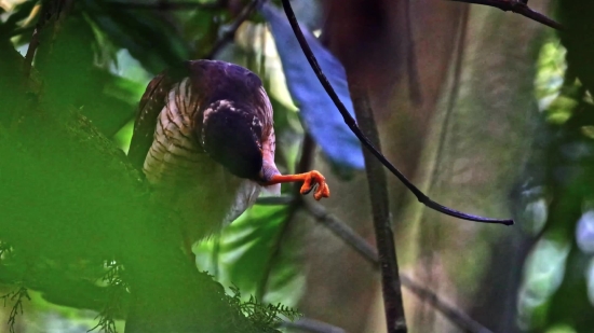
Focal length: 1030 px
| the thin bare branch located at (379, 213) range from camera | 869 millimetres |
